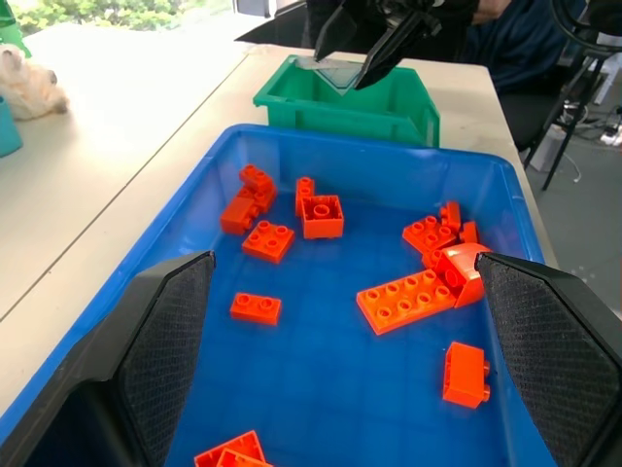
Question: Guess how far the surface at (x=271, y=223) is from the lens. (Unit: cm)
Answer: About 32 centimeters.

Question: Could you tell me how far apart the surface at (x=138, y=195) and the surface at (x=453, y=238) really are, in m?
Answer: It's about 0.27 meters.

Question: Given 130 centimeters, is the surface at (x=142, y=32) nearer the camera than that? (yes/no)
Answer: yes

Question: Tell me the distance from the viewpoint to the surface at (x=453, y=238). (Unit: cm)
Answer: The surface at (x=453, y=238) sits about 29 centimeters away.

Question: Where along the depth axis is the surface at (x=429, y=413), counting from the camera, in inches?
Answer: Maybe 8 inches.

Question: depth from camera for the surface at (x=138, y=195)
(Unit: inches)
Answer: The camera is 14 inches from the surface at (x=138, y=195).

